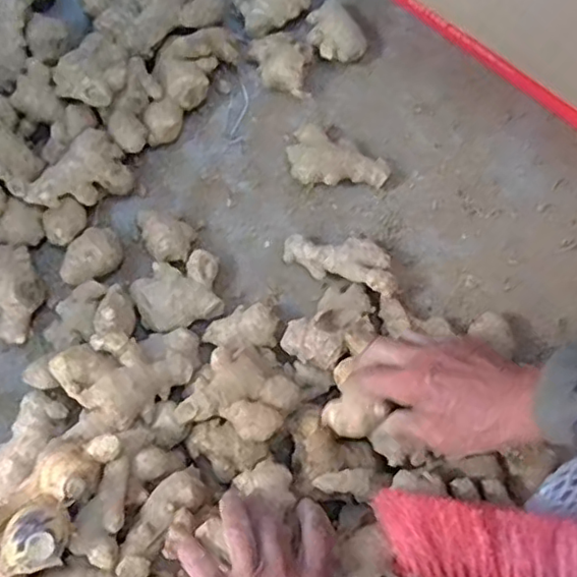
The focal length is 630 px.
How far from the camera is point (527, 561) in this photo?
1.556ft

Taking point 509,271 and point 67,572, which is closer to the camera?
point 67,572

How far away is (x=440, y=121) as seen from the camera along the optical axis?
0.689 m

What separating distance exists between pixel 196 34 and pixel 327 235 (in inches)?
10.01

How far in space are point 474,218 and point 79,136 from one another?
41.1 centimetres

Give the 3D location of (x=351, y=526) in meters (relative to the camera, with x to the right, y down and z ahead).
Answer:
(0.053, 0.201, 0.525)

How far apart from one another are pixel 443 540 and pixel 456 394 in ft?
0.387

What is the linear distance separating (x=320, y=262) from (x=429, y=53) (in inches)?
11.44

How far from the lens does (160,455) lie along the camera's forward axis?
518 mm

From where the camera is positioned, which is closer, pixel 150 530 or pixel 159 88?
pixel 150 530

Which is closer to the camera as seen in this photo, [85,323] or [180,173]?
[85,323]

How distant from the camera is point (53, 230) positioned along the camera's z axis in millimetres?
627

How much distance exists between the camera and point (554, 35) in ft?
1.820

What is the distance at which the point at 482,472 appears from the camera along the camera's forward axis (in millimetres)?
556

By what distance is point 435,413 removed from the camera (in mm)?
446

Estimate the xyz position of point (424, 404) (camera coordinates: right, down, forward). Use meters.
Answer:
(0.099, 0.084, 0.450)

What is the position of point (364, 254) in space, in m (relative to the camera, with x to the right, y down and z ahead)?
(0.075, -0.033, 0.615)

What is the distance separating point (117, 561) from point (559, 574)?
33.6 centimetres

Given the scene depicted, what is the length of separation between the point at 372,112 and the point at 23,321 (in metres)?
0.420

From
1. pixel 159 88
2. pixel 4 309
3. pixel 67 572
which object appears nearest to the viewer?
pixel 67 572

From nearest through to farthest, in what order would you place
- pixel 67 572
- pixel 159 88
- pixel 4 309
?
pixel 67 572, pixel 4 309, pixel 159 88

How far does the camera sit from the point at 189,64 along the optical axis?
2.192ft

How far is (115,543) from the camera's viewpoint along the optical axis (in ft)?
1.546
